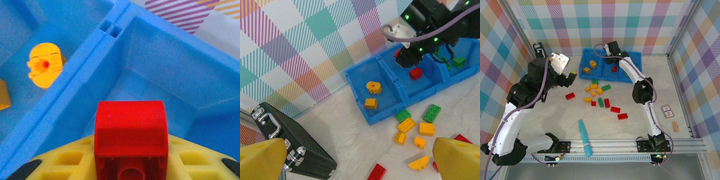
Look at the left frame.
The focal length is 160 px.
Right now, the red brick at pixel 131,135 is 0.028 m from the gripper tips.
